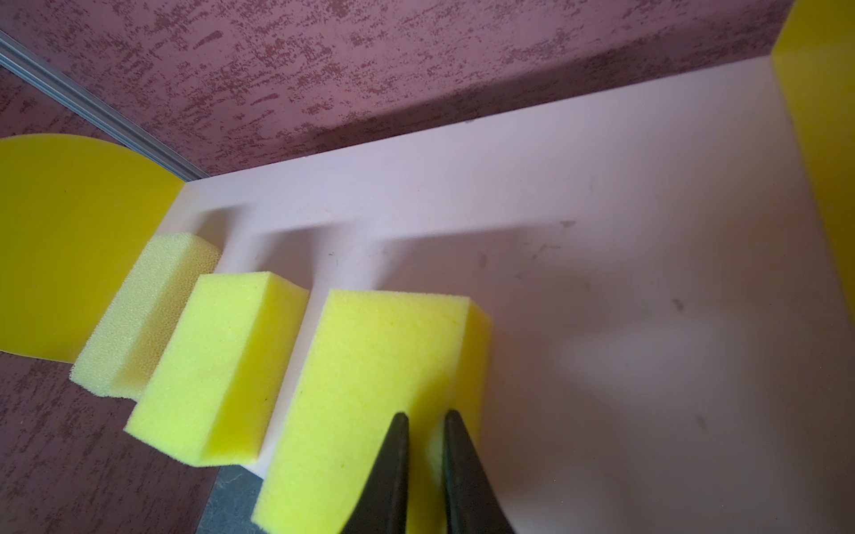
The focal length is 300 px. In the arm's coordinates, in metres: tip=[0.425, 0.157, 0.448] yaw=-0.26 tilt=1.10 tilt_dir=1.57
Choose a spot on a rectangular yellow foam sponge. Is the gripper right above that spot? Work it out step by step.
Rectangular yellow foam sponge: at (399, 347)
Going straight down, the gripper lands at: (419, 431)
Offset right in the image: about -0.007 m
Offset up in the image: about 0.026 m
Image right, in the arm's axes = (cos(yaw), sin(yaw)) = (cos(-0.26), sin(-0.26)) = (0.966, -0.257)
Image up, in the arm's axes = (-sin(yaw), cos(yaw)) = (0.257, 0.966)
Move = offset right * image right + offset up * image up = -0.007 * (0.966, -0.257) + 0.026 * (0.257, 0.966) = (0.000, 0.027) m
Target = tip + move = (0.425, 0.157) + (0.000, 0.027) = (0.425, 0.184) m
Distance to move = sqrt(0.000^2 + 0.027^2) = 0.027 m
Lined up (within 0.02 m)? 0.027 >= 0.02, so no
